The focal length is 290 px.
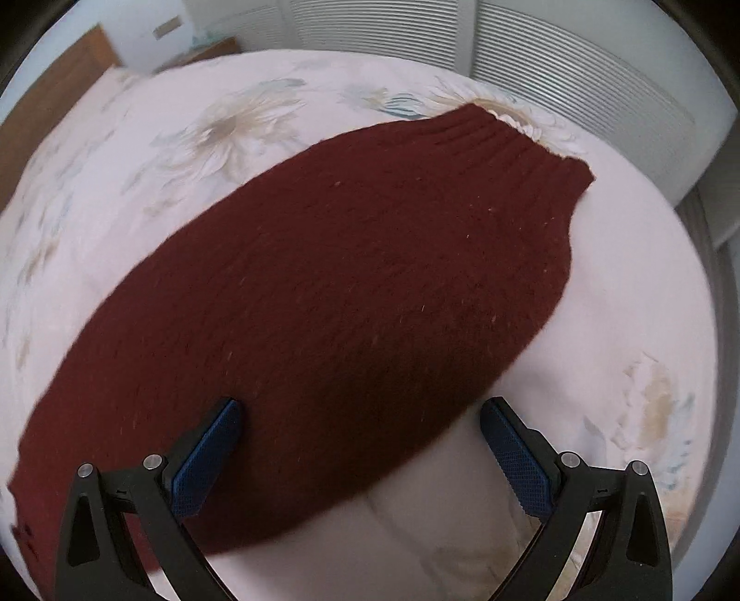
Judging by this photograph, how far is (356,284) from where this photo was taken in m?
0.123

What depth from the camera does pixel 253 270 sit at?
0.422 feet

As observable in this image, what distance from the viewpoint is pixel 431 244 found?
128 millimetres

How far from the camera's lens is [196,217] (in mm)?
147

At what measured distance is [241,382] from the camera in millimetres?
111

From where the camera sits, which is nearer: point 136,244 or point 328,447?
point 328,447

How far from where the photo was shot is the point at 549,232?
0.413ft

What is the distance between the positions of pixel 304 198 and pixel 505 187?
0.114 metres

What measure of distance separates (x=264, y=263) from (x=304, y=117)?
0.138 metres

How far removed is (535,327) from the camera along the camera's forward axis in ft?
0.366

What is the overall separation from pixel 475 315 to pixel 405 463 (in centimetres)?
6.7

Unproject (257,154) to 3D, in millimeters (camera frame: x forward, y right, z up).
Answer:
(169, -76, 114)

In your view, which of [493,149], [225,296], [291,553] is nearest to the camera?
[291,553]

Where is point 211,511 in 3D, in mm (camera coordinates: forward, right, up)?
(90, -68, -87)

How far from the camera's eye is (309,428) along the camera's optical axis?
0.104m

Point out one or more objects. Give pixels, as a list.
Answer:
- wooden headboard (51, 97)

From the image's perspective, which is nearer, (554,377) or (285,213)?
(554,377)

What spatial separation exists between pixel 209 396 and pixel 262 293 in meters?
0.053
